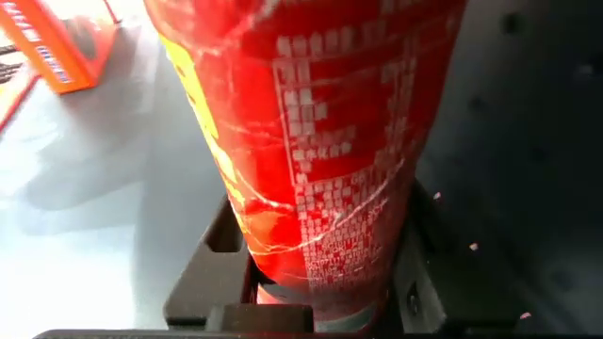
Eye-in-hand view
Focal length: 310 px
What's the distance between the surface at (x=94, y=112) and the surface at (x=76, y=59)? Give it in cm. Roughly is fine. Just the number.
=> 5
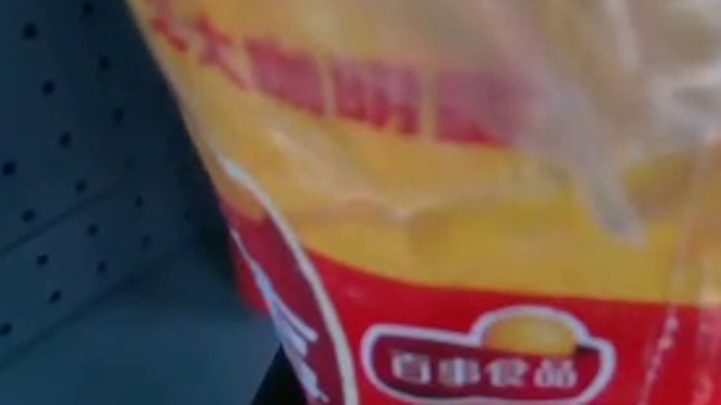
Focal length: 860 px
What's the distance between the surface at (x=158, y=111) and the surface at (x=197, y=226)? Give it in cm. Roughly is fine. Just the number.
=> 7
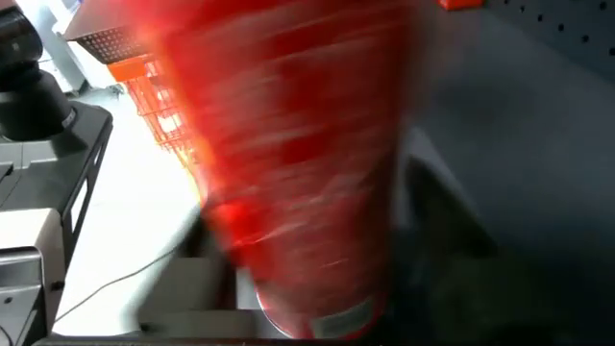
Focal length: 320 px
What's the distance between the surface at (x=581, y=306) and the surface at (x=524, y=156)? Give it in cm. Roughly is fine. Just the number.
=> 10
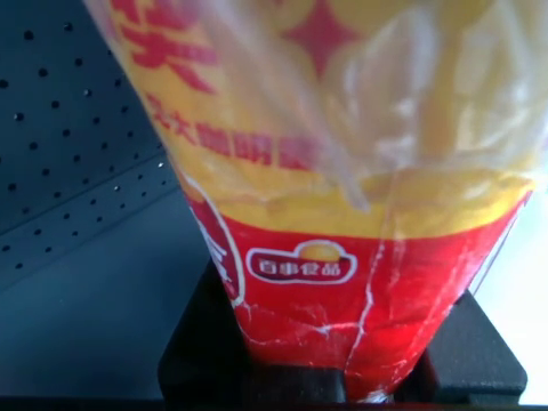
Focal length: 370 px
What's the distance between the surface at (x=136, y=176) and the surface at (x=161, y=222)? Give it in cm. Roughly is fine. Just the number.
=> 5
